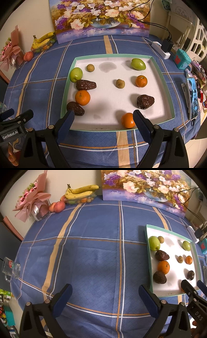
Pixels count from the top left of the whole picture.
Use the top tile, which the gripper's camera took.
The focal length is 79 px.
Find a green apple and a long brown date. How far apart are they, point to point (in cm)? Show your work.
Green apple: at (76, 74), depth ≈ 20.9 cm
Long brown date: at (86, 85), depth ≈ 20.2 cm
Difference across the image ≈ 4.2 cm
Depth difference = 20.9 - 20.2 = 0.7 cm
Distance = sqrt(difference across the image^2 + depth difference^2) = sqrt(4.2^2 + 0.7^2) = 4.3 cm
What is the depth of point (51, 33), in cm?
32.7
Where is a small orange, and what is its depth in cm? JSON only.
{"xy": [141, 81], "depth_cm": 19.4}
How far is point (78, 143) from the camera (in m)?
0.151
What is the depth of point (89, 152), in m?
0.138
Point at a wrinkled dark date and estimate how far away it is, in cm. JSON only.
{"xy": [145, 101], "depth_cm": 16.2}
